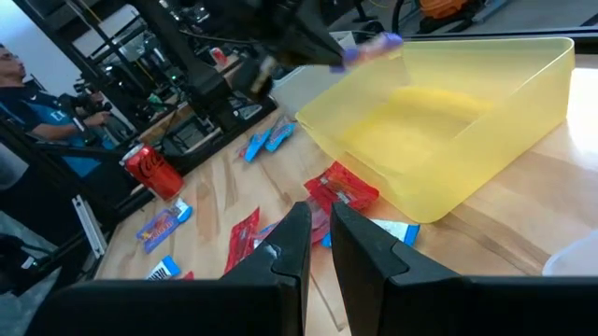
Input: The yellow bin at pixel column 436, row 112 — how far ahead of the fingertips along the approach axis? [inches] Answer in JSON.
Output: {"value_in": 10.9}
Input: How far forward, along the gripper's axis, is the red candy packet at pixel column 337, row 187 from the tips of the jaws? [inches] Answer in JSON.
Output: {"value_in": 8.5}
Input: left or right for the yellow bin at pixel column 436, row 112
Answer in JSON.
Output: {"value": "right"}
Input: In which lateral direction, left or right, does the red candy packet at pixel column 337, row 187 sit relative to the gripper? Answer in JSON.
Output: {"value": "right"}
